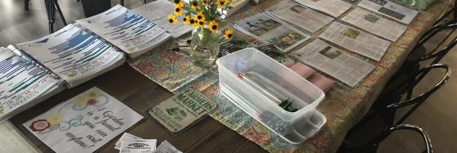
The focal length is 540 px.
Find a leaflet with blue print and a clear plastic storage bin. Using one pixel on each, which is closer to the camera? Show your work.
Leaflet with blue print: pixel (74, 54), depth ~ 169.3 cm
Clear plastic storage bin: pixel (264, 101), depth ~ 152.6 cm
Depths: 152.6 < 169.3
Answer: clear plastic storage bin
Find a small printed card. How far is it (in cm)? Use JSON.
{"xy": [182, 110], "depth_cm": 156.5}
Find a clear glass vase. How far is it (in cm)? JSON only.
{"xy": [204, 47], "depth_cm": 170.7}
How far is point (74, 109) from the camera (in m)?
1.528
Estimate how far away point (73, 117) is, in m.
1.502
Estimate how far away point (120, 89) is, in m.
1.616
